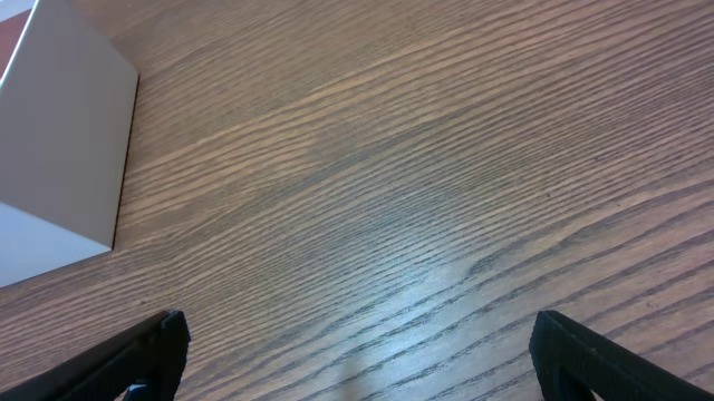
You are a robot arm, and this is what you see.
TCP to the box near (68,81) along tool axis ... 7.4 inches
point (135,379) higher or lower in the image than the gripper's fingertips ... lower
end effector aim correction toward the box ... 7.9 inches left, 1.6 inches up
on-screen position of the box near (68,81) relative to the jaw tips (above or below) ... above
